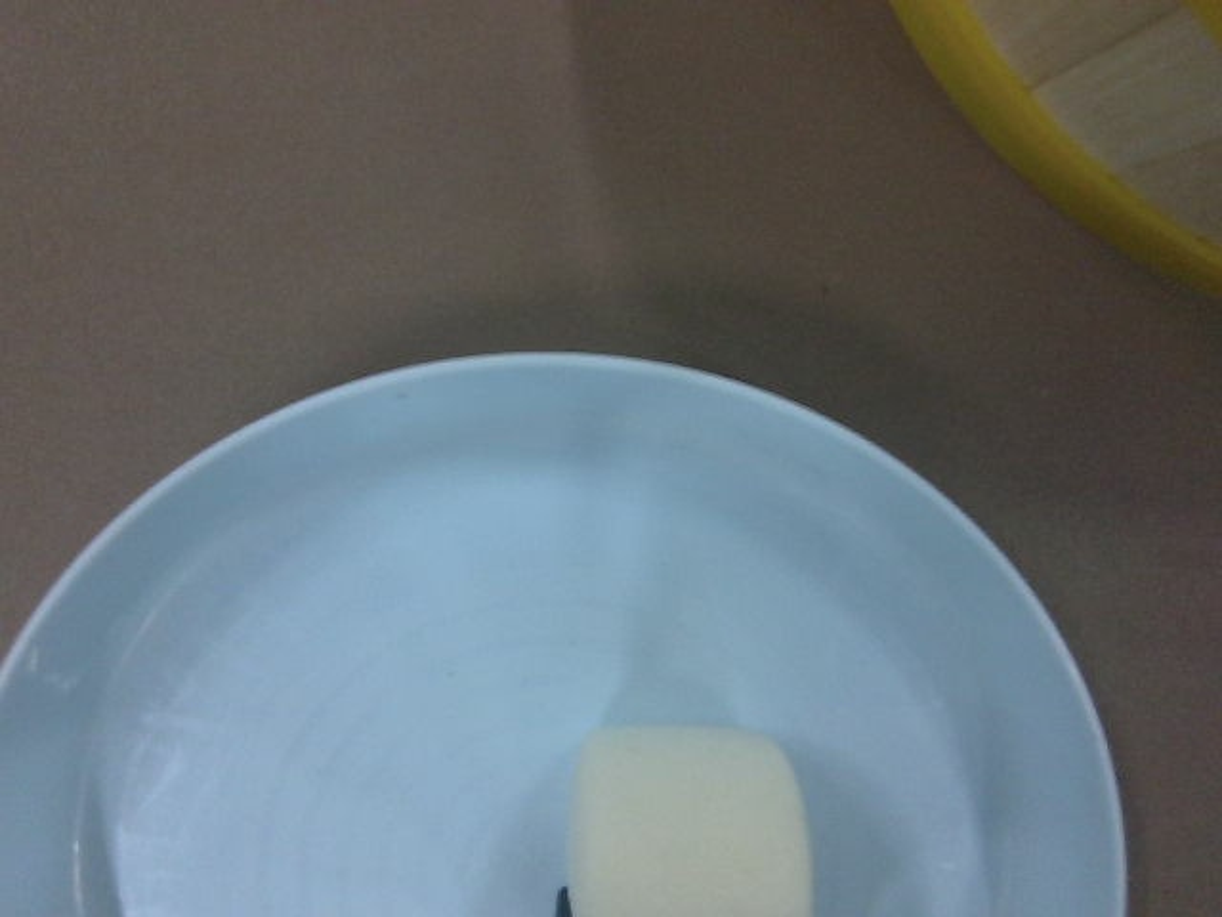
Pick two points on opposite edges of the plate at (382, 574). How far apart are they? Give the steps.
Physical span: about 15.4 cm
Edges: (21, 635), (1058, 635)
Apparent span = 1058 - 21 = 1037 px
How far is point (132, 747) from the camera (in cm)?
14.7
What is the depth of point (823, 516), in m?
0.145
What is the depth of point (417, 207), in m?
0.144
